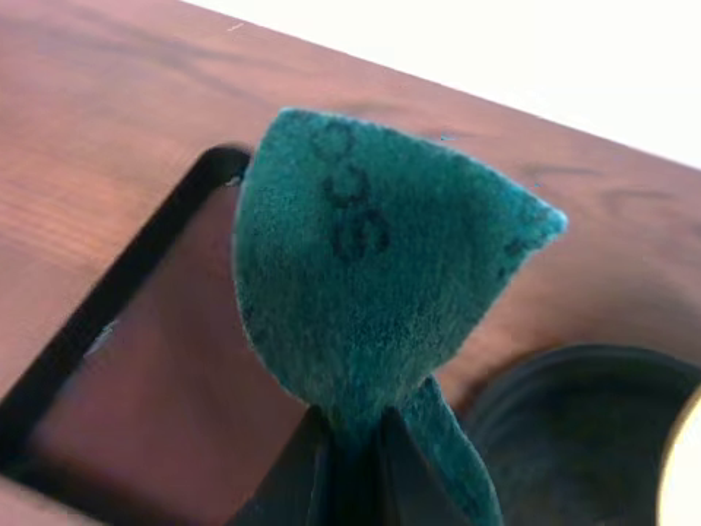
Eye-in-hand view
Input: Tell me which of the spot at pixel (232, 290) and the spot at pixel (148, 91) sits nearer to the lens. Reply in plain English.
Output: Looks like the spot at pixel (232, 290).
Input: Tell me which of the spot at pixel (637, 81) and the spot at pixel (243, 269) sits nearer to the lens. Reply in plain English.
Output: Looks like the spot at pixel (243, 269).
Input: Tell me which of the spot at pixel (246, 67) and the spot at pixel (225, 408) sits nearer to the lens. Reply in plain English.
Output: Looks like the spot at pixel (225, 408).
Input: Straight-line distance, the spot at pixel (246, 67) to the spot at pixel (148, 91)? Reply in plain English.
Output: That's roughly 10.3 cm.
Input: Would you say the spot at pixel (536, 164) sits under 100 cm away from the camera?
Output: Yes.
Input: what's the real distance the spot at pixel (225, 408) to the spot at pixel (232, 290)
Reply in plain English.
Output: Best guess: 8.9 cm.
